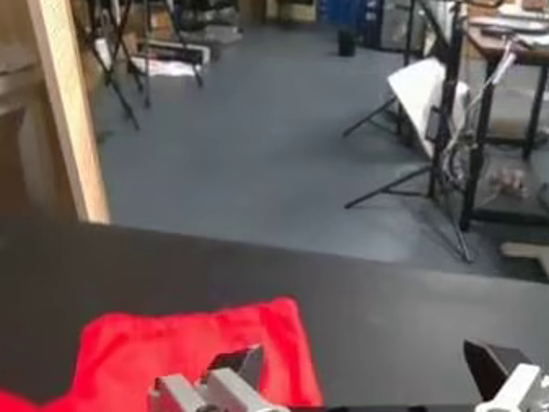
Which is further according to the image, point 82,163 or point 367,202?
point 367,202

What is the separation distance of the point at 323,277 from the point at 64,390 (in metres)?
0.201

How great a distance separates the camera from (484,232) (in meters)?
2.190

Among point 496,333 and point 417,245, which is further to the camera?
point 417,245

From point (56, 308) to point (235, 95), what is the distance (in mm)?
3839

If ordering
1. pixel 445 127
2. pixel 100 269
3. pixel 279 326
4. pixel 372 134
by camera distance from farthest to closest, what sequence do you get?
pixel 372 134 → pixel 445 127 → pixel 100 269 → pixel 279 326

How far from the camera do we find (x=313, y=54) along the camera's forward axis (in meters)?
5.625

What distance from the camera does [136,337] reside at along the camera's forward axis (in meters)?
0.354

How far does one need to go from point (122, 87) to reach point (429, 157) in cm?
241.8

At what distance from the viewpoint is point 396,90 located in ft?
9.579

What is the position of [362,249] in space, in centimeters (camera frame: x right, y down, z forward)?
(35.2, 17.4, 209.3)

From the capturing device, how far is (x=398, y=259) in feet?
6.582

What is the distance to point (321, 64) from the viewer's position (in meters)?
5.234

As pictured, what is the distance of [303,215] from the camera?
2.378 meters

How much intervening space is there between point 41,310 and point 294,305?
0.591 ft

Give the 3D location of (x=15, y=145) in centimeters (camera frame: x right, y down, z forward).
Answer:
(-52.6, -12.2, 117.7)

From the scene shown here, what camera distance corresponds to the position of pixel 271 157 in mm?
3026

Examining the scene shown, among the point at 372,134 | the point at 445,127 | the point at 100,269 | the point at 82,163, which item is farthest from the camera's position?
the point at 372,134

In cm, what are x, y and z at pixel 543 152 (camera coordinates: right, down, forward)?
(162.6, -32.8, 308.1)

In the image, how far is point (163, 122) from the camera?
353.2 cm

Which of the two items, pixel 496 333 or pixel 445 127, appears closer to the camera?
pixel 496 333

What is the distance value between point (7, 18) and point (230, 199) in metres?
1.314

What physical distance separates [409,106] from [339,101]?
3.877 ft
